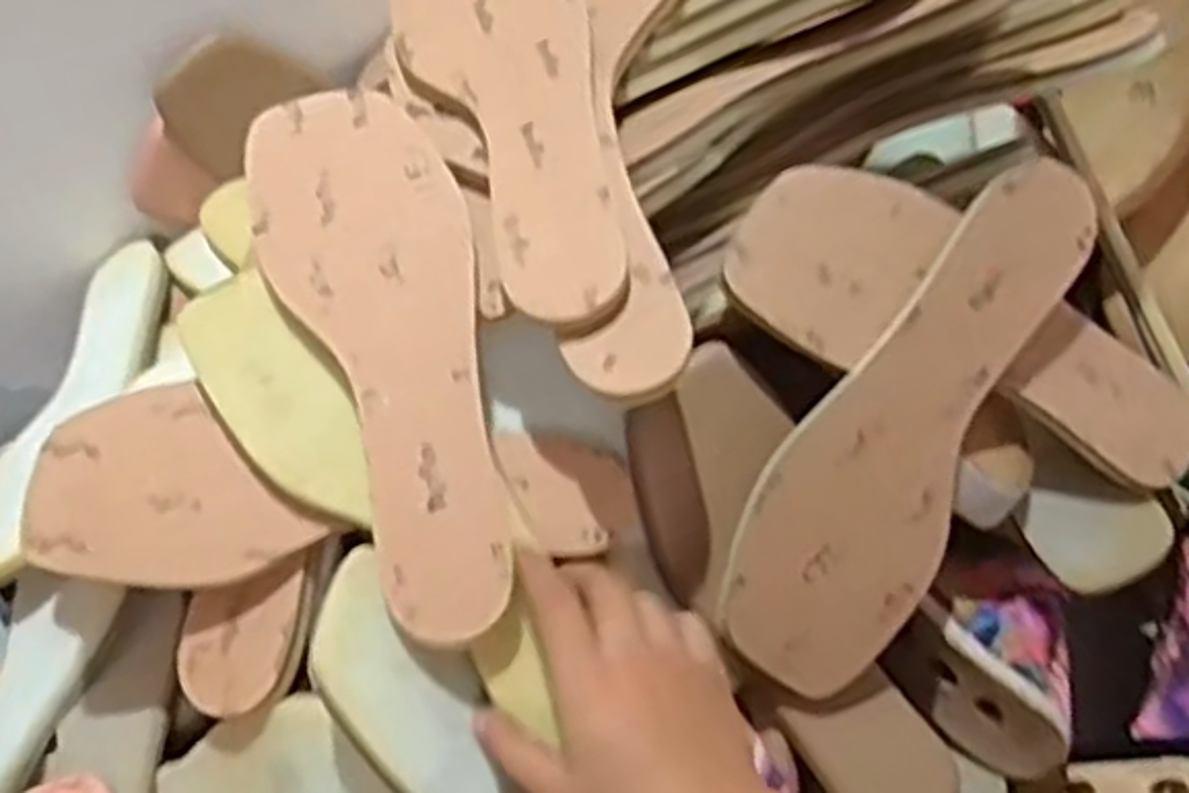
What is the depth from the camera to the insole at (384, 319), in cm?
48.8
